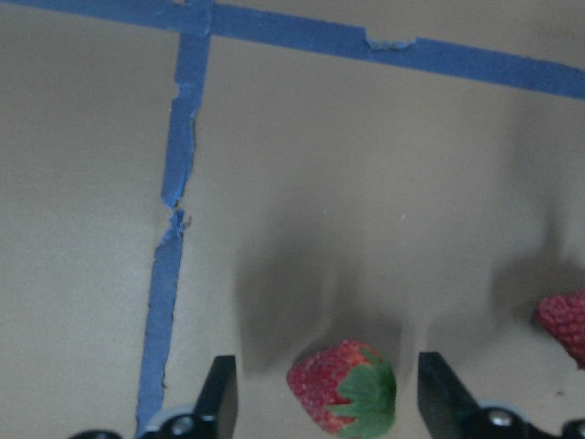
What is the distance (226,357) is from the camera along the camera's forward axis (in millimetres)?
152

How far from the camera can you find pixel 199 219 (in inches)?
5.79

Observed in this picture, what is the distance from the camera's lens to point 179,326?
0.154 m

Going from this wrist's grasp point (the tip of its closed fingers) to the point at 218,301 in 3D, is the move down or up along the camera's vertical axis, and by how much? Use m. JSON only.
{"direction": "up", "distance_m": 0.029}

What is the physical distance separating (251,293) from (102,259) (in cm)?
5.4

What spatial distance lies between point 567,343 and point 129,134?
15.9 cm

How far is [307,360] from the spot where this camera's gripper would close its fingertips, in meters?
0.017

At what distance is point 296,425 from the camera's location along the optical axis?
160 mm

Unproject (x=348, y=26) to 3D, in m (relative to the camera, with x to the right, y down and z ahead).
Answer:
(0.018, -0.062, 0.136)

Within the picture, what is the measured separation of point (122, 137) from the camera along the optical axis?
0.143 metres

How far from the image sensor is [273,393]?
0.158m

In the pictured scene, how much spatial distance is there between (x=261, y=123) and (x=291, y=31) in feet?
0.099

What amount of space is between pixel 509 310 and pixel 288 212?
0.086m

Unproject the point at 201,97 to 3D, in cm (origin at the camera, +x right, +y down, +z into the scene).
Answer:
(-3.0, -4.1, 14.0)

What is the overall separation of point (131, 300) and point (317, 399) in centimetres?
7.4

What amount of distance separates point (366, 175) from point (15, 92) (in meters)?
0.121

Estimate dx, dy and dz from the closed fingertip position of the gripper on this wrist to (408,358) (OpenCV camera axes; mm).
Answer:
(29, -8, -6)

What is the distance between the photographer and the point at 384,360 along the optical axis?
0.453ft

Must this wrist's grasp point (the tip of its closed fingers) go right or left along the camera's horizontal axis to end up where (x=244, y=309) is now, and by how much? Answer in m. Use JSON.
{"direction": "left", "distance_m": 0.030}

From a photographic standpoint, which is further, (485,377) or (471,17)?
(485,377)

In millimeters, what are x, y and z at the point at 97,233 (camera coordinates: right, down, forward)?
(-69, 4, 149)

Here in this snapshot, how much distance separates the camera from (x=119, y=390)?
158 mm

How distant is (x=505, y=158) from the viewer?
141 millimetres

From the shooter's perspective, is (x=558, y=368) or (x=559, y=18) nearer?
(x=559, y=18)

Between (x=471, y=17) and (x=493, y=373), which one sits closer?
(x=471, y=17)
